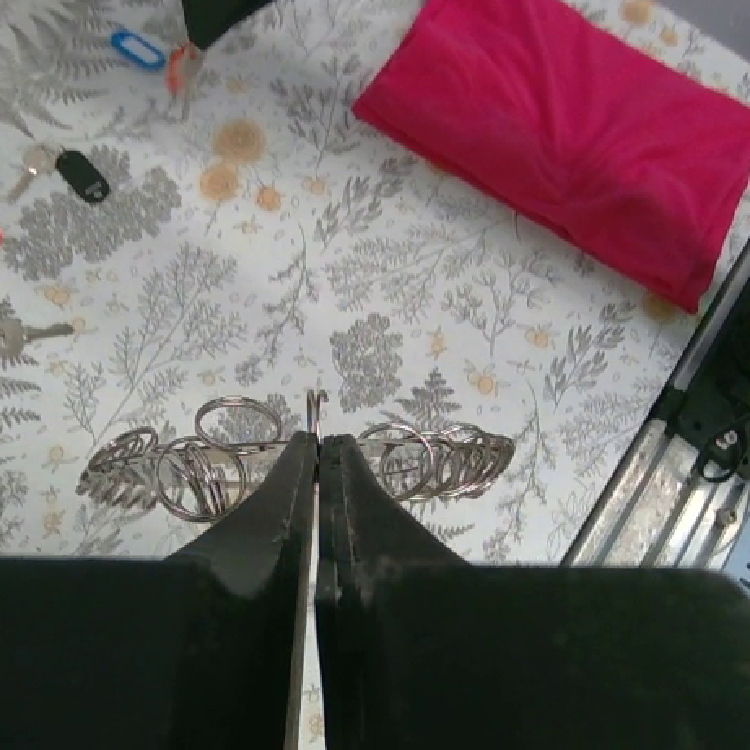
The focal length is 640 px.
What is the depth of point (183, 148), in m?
0.479
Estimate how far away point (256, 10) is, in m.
0.335
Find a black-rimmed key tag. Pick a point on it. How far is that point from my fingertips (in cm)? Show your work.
Where the fingertips would meet: at (315, 447), depth ≈ 14.9 cm
Black-rimmed key tag: at (75, 168), depth ≈ 46.0 cm
Forward = object depth − fingertip depth = 46.0 − 14.9 = 31.1 cm
Right of the fingertips ≈ -18.3 cm
Down from the fingertips ≈ -16.4 cm
Total distance = √(forward² + right² + down²) = √(31.1² + (-18.3)² + (-16.4)²) = 39.6 cm
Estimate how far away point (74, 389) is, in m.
0.416
